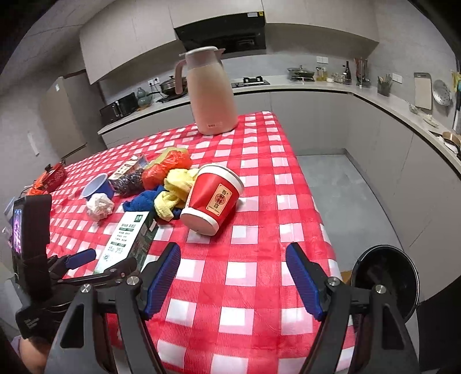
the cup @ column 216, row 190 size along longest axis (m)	0.095
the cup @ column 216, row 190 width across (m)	0.059
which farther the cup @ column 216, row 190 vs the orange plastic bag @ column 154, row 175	orange plastic bag
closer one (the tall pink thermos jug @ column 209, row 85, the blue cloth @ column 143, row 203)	blue cloth
